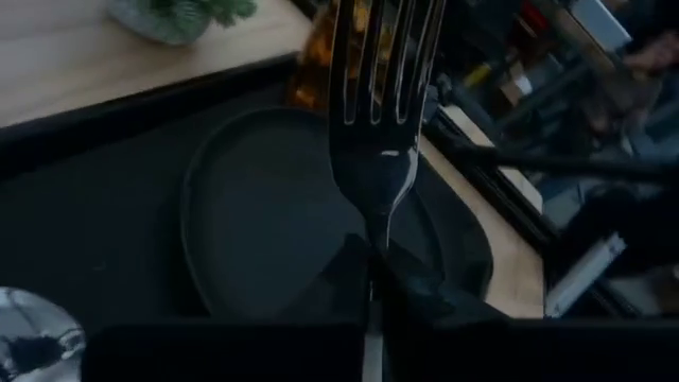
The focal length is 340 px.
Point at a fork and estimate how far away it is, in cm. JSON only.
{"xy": [373, 139], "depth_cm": 10.4}
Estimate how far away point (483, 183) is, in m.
0.52
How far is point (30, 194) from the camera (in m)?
0.20
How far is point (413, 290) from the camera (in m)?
0.07
